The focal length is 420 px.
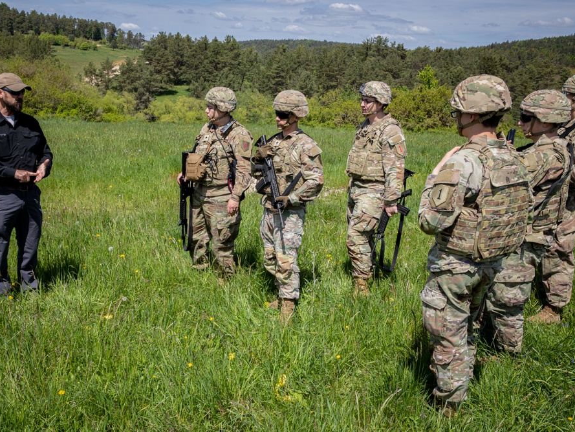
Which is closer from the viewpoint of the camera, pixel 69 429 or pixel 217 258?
pixel 69 429

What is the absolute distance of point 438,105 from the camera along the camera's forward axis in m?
33.7

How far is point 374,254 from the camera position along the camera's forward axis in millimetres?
5431

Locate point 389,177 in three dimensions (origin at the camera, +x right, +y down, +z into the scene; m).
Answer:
(1.13, -0.42, 4.70)

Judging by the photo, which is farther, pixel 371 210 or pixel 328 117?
pixel 328 117

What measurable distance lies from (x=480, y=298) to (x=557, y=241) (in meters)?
2.15

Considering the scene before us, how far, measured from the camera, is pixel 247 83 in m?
68.1

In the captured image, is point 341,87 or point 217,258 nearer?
point 217,258

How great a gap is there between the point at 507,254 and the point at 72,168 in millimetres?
9358

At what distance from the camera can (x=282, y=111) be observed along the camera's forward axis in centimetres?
396

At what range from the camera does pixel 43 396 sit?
273 cm

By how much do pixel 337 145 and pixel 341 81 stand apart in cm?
5919

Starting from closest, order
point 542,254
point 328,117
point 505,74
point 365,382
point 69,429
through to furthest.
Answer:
point 69,429, point 365,382, point 542,254, point 328,117, point 505,74

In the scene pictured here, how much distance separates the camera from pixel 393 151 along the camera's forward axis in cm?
470

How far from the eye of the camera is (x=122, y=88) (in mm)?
67217

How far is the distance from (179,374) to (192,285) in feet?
5.08

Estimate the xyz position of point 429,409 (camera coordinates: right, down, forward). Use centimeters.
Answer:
(97, 132, 290)

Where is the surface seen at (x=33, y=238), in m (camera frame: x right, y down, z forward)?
(-2.56, 0.23, 4.16)

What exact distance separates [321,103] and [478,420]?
58.1m

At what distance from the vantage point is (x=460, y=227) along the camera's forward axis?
8.63ft

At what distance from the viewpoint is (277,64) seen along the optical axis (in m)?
67.5

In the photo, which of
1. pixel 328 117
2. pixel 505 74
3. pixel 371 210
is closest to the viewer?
pixel 371 210

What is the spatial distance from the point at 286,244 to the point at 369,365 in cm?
134
